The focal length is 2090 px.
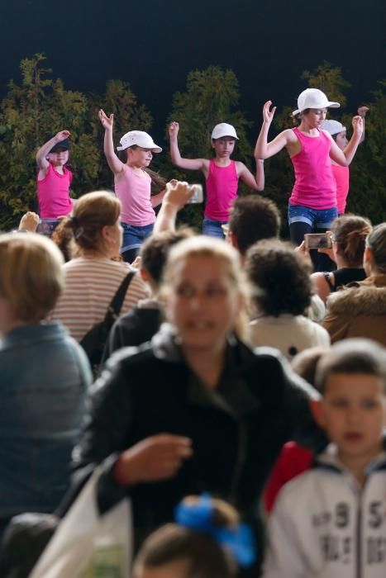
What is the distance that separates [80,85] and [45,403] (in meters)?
16.2

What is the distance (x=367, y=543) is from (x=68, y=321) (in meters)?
2.76

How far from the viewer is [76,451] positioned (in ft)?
11.8

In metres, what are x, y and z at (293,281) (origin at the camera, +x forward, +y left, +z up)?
(5.57, -0.27, 0.02)

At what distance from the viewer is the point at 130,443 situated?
3.53 meters

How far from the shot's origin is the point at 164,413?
11.4 ft

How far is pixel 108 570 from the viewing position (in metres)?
3.48

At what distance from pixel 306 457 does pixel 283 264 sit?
1776mm

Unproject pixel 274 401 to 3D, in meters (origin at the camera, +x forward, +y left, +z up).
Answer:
(3.61, -0.14, -0.20)

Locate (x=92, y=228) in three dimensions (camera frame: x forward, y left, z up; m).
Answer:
(6.53, 0.31, 0.19)

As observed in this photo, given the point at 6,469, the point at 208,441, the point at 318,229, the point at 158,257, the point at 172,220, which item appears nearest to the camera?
the point at 208,441

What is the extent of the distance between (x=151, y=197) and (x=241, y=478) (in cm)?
1189

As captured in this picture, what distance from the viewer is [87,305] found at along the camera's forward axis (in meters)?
6.24

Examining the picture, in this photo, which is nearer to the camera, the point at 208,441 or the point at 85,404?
the point at 208,441

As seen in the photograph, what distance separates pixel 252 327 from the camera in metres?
5.51

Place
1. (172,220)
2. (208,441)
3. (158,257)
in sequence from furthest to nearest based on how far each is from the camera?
(172,220)
(158,257)
(208,441)

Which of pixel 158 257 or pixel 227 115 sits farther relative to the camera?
pixel 227 115

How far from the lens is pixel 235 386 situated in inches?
139

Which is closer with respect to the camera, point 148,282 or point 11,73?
point 148,282

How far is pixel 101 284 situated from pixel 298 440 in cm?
258

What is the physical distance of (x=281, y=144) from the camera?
1391 cm

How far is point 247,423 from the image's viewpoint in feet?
11.6

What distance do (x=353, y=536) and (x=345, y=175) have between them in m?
12.5
